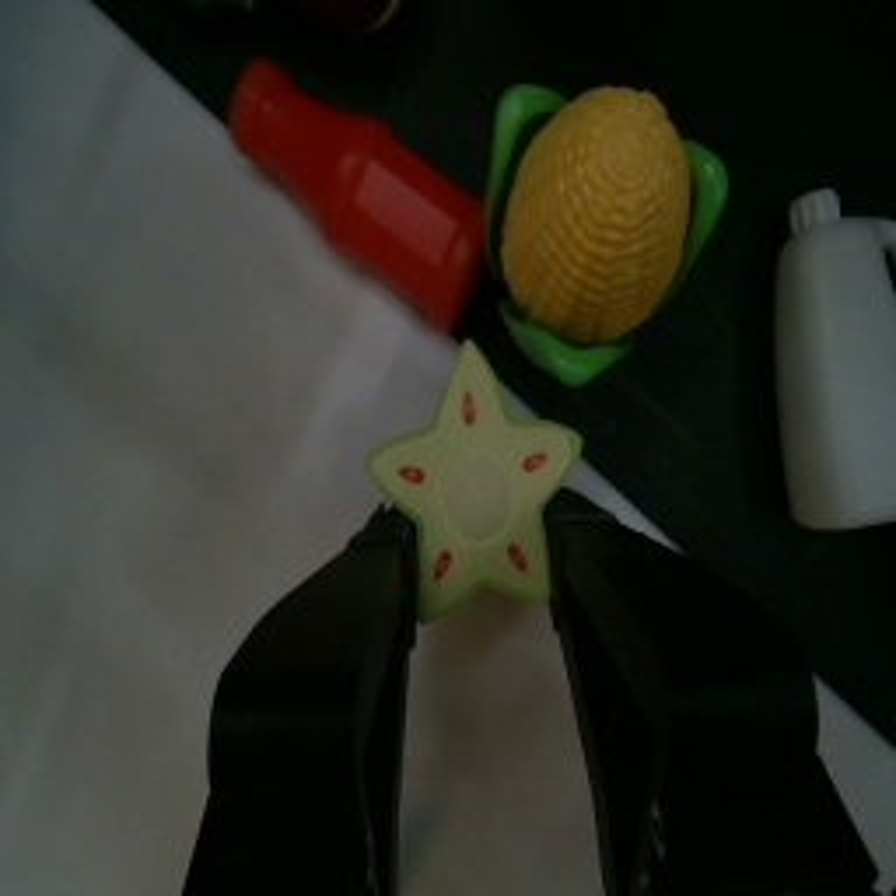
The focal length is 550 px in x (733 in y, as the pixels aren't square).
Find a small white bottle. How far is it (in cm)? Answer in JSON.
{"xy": [834, 302], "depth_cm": 14.9}
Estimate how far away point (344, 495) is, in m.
0.17
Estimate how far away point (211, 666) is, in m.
0.18
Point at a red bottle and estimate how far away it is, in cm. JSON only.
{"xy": [372, 197], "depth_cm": 14.9}
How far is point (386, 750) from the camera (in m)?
0.11
